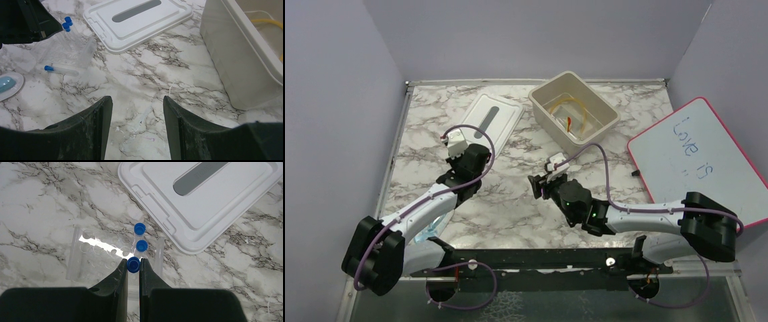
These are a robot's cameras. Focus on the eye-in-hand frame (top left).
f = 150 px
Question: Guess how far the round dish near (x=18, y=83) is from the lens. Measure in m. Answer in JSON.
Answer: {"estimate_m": 0.328}

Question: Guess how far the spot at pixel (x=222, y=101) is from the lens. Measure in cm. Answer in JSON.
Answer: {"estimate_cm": 30.1}

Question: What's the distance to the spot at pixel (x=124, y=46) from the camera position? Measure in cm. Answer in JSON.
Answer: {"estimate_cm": 36.8}

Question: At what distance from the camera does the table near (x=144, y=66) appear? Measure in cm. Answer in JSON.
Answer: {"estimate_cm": 35.0}

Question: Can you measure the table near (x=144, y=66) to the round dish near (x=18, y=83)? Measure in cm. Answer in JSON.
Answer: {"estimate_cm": 29.0}

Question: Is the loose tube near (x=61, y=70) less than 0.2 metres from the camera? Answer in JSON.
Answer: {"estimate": false}

